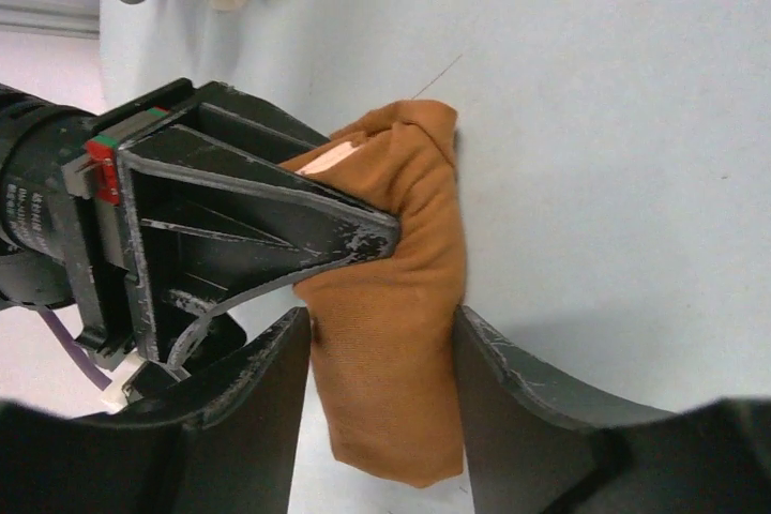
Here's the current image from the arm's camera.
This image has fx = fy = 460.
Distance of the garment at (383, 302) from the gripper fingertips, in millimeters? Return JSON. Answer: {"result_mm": 11}
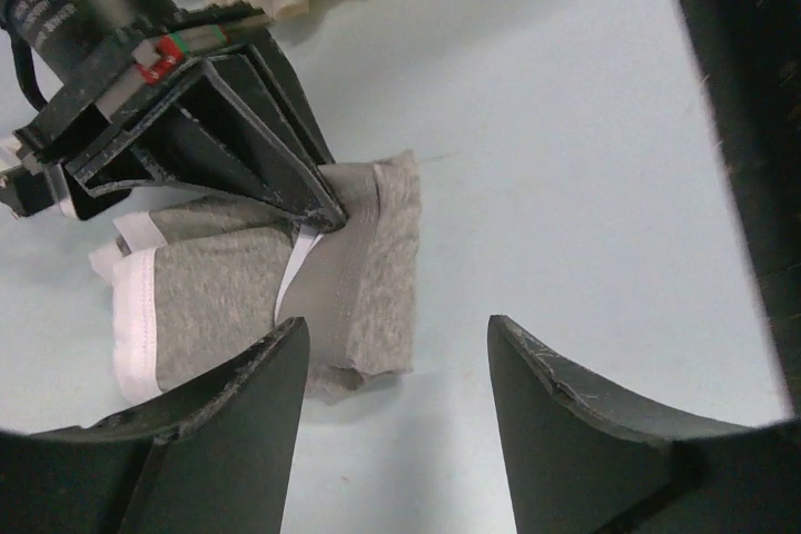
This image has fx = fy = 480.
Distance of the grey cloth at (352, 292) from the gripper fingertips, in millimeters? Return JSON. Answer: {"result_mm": 50}
